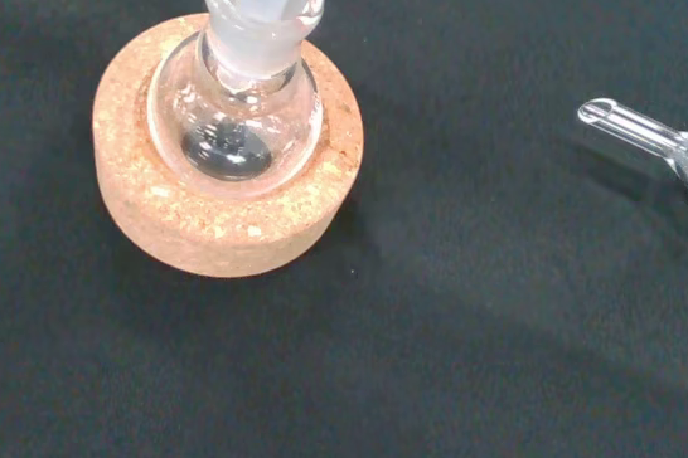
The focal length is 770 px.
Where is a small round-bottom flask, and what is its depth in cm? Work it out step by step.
Location: (233, 98)
Edge pixels: (174, 49), (320, 103)
Size in the image = √((320 − 174)² + (103 − 49)²) = 156 px
Actual size ≈ 4.3 cm
Distance from the camera = focal length × actual size / size in the image = 770 × 4.3 / 156 = 21.2 cm
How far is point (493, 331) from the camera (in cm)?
24.7
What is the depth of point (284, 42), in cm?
18.1
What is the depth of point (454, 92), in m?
0.29
